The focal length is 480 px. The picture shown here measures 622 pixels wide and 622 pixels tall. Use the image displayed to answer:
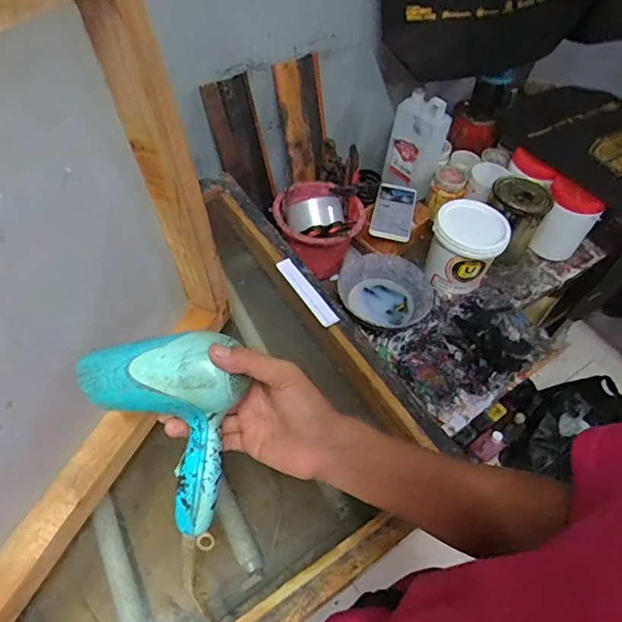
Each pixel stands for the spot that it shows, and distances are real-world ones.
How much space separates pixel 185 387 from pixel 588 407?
136.0cm

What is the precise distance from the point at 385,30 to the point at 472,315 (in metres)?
0.558

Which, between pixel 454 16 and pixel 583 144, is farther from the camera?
pixel 583 144

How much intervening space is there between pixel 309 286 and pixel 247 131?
13.12 inches

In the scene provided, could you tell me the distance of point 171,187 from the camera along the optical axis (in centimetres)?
44.6

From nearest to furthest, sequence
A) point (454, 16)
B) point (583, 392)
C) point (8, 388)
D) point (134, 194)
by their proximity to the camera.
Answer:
point (8, 388)
point (134, 194)
point (454, 16)
point (583, 392)

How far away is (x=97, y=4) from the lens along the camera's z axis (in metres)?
0.327

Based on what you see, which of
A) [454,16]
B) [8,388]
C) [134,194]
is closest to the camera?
[8,388]

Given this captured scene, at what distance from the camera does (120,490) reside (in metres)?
0.586

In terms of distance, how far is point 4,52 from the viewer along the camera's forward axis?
29.7 cm

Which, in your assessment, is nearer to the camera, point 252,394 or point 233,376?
point 233,376

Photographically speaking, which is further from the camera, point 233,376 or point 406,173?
point 406,173

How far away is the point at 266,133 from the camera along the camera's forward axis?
36.55 inches

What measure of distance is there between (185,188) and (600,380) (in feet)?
4.514

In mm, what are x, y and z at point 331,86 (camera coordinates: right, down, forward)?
(43, -467, 995)

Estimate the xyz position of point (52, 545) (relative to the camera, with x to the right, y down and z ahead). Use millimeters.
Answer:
(-233, 211, 431)

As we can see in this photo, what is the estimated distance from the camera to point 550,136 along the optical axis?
3.242ft

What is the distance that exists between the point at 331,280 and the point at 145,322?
0.423m

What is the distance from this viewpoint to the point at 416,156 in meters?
0.948

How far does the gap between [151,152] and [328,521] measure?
1.523 ft

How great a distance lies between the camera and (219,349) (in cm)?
37.3

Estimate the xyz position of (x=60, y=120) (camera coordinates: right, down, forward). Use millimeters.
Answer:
(-187, -142, 357)

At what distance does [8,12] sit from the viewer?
263 mm
